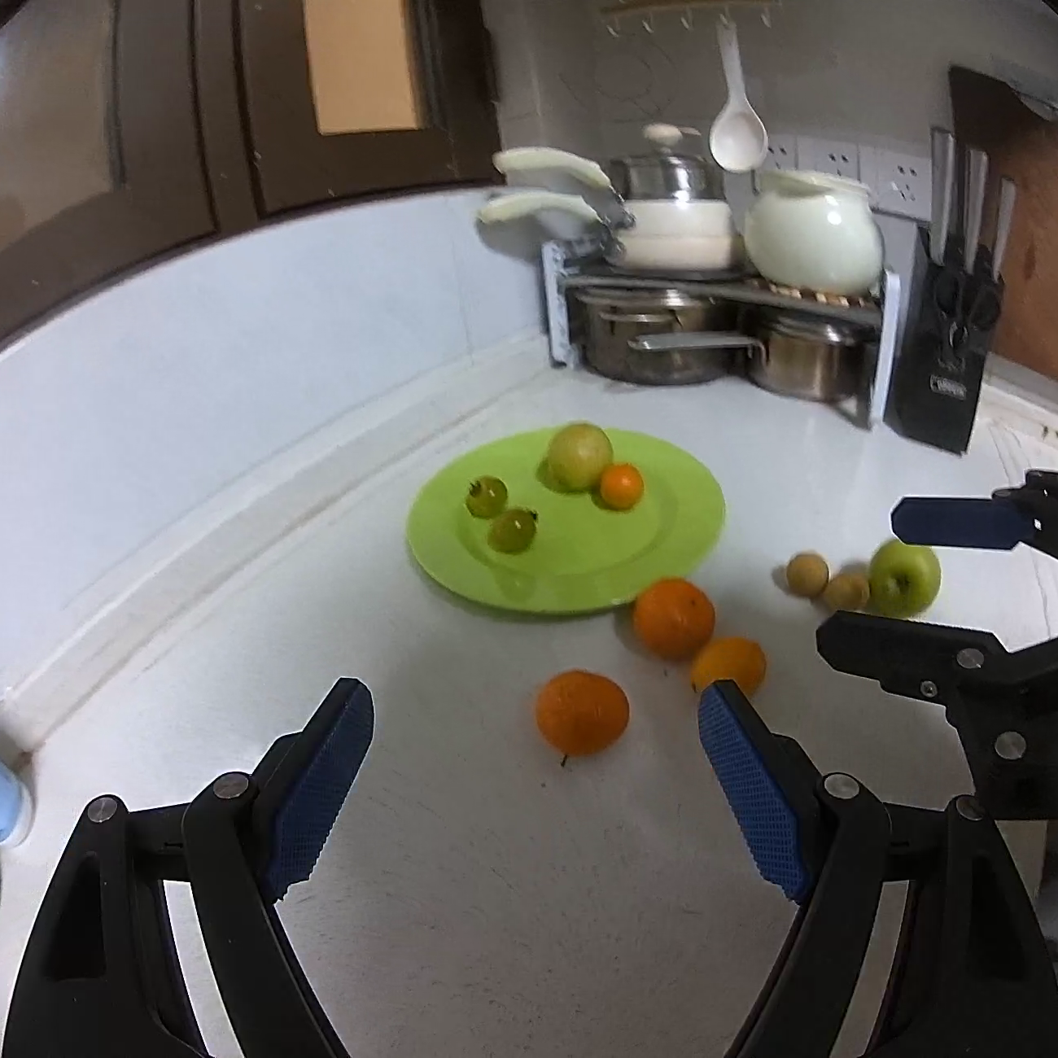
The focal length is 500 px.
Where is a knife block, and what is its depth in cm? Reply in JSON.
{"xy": [937, 387], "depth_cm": 36.6}
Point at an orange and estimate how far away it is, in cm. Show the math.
Position in the image: (674, 618)
Edge pixels: (646, 646), (701, 590)
Apparent size = √((701 − 646)² + (646 − 590)²) = 78 px
Real size ≈ 3.9 cm
Distance from the camera = focal length × real size ÷ apparent size = 500 × 3.9 ÷ 78 = 25.0 cm
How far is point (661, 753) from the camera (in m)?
0.211
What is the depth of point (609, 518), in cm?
34.6
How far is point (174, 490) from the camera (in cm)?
30.5
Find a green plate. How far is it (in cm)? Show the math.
Position in the image: (592, 556)
Edge pixels: (408, 519), (723, 523)
Apparent size = √((723 − 408)² + (523 − 519)²) = 315 px
Real size ≈ 21.3 cm
Distance from the camera = focal length × real size ÷ apparent size = 500 × 21.3 ÷ 315 = 33.8 cm
